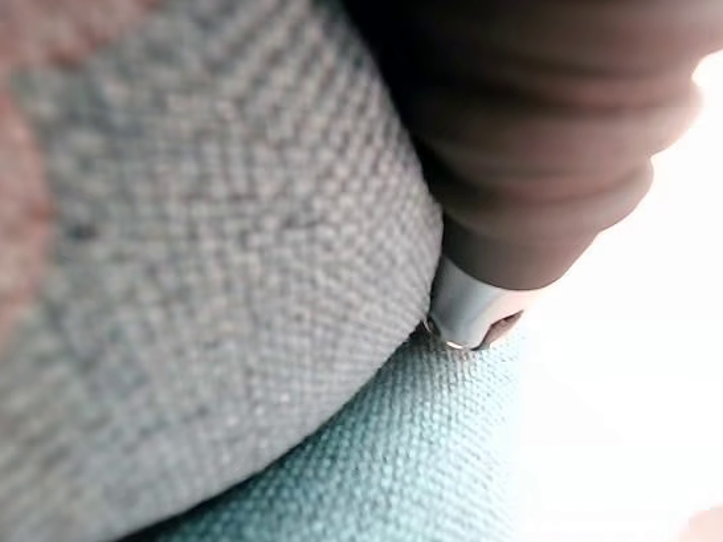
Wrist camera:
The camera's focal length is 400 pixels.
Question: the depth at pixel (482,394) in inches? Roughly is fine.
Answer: 3 inches

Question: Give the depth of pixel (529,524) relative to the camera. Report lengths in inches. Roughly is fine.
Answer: 3 inches

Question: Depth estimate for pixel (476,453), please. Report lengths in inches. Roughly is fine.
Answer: 3 inches

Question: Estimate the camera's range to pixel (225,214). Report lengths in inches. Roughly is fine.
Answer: 2 inches

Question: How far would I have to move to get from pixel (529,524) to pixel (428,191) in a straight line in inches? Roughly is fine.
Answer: 3 inches

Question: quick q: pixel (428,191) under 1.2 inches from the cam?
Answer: no

